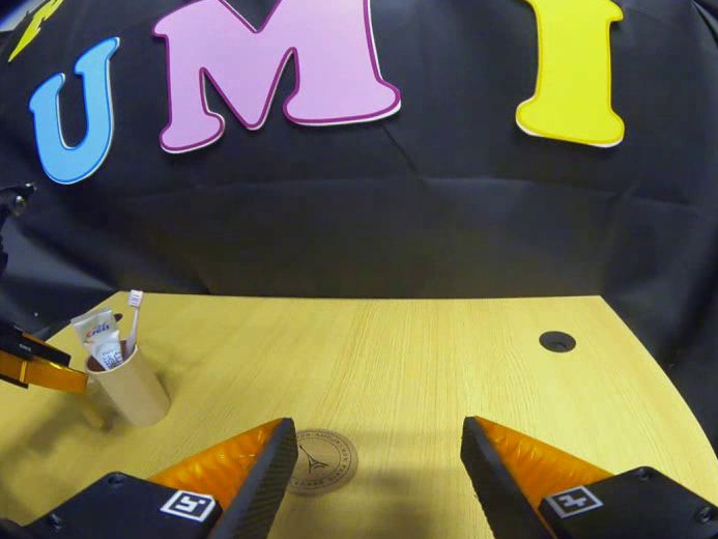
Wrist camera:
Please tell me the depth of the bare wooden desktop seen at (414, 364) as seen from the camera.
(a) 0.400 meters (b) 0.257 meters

a

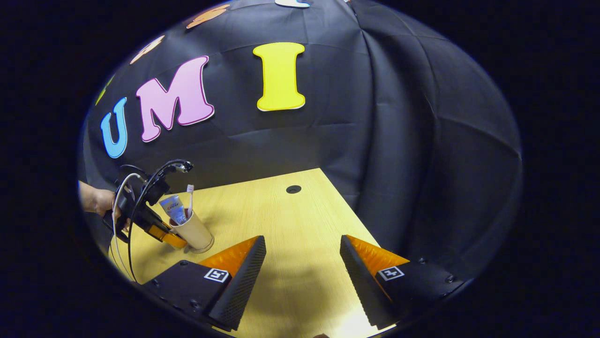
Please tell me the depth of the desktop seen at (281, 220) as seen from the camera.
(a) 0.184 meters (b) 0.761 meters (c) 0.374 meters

c

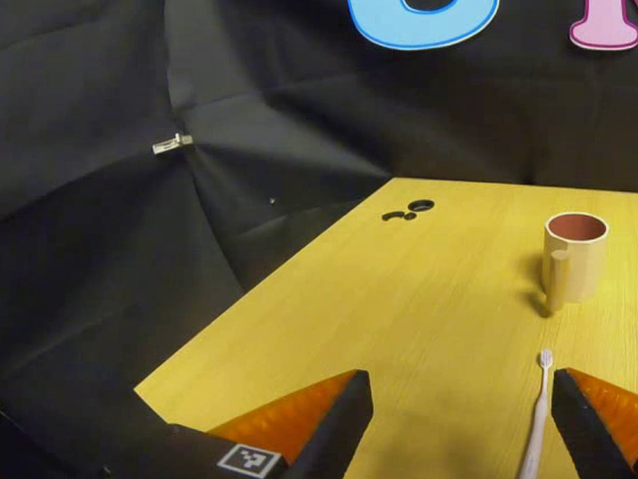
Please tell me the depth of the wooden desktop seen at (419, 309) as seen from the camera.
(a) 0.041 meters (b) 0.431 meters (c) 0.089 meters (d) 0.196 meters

b

